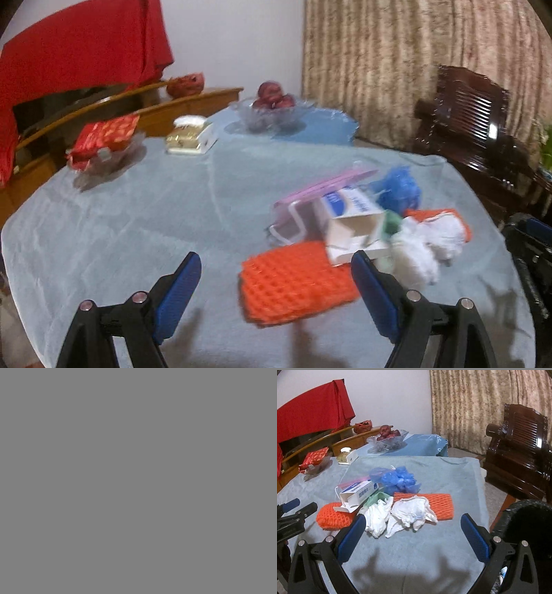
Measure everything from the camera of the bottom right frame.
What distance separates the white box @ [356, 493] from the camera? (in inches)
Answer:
Roughly 8.4 inches from the viewpoint.
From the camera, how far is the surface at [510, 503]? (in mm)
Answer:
I'd say 795 millimeters.
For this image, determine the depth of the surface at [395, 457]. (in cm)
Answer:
Close to 48.7 centimeters.
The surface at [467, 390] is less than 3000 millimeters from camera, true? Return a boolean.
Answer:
True
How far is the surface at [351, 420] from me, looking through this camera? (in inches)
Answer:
Roughly 53.4 inches.
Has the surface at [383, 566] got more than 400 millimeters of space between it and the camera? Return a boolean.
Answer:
False
